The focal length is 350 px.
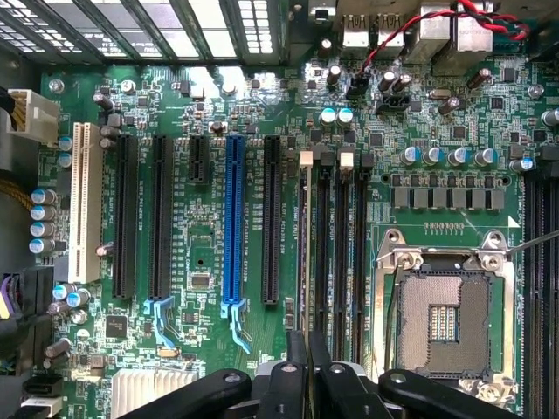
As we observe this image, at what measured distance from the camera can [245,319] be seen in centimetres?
19.3

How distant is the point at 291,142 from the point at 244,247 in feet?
0.212

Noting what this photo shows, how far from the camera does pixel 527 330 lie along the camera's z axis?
0.188m

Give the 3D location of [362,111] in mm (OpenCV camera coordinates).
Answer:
(47, -58, 194)

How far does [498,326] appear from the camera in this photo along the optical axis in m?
0.188

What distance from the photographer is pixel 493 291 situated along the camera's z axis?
188mm

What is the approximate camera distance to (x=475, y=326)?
0.616 feet

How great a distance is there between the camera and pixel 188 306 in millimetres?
194

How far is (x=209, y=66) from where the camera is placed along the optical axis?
0.197m

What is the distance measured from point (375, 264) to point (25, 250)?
196 mm

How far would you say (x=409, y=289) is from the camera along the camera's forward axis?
0.620 feet

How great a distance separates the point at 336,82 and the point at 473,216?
107 mm

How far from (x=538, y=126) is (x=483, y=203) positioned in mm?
56

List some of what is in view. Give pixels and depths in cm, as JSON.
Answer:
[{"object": "empty CPU socket", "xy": [445, 319], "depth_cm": 18.8}, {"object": "ram", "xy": [304, 253], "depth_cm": 19.1}]

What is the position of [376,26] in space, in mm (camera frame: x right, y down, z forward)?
(51, -99, 180)
